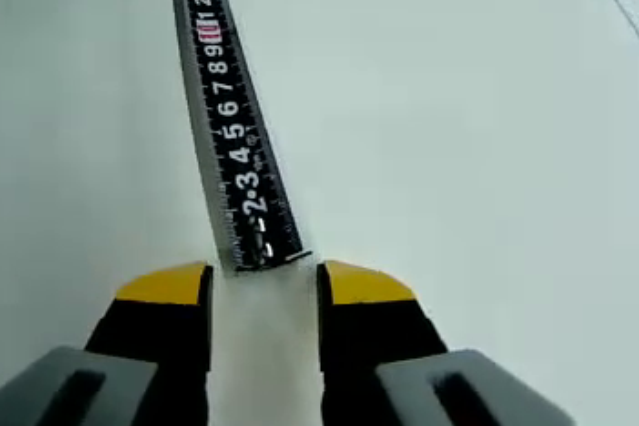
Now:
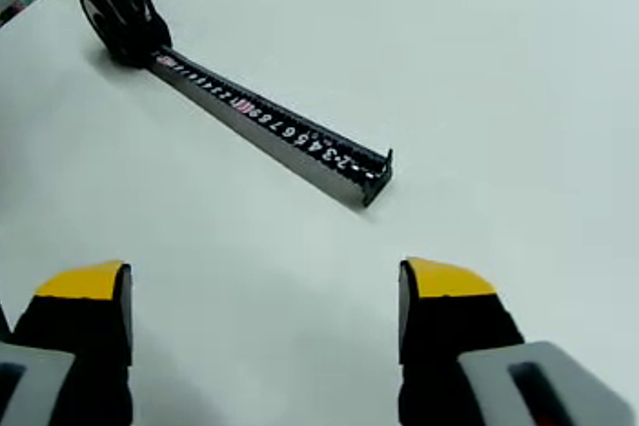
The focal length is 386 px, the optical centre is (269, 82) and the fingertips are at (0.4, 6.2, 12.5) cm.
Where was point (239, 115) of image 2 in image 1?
[192, 39]
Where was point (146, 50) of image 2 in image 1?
out of view
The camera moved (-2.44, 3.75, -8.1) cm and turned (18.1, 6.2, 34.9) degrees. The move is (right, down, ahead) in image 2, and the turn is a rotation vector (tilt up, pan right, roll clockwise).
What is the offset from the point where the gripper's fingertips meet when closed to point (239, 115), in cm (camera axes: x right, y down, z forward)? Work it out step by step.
In image 1: (192, 39)
Lens distortion: small
Without the rotation = (192, 39) rotated by (-18.1, -6.2, -34.9) degrees = (172, 224)
Parallax in y = 224 − 115 = 109 px
Pixels from centre = 224 − 82 = 142 px
Depth = (focal length × move down − pixels from centre × move ahead) / parallax = (386 × 3.75 − 142 × (-8.1)) / 109 = (1447.5 − (-1150.2)) / 109 = 2597.7 / 109 = 23.8 cm
Right of the camera = (x − centre x) × depth / focal length = (239 − 269) × 23.8 / 386 = -1.8 cm
Down from the camera = (y − centre y) × depth / focal length = (115 − 82) × 23.8 / 386 = 2.0 cm
From the fingertips = (right, down, depth) − fingertips = (-1.8, 2.0, 23.8) − (0.4, 6.2, 12.5) = (-2.2, -4.2, 11.3) cm
Between the fingers? no
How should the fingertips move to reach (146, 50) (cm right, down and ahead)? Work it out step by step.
In image 1: out of view, so can't triangulate
Depth by eye ≈ 32.2 cm
Right of the camera ≈ -10.7 cm
Down from the camera ≈ -2.8 cm
From the fingertips = (right, down, depth) − fingertips = (-10.7, -2.8, 32.2) − (0.4, 6.2, 12.5) = (-11.1, -9.0, 19.7) cm
Between the fingers? no
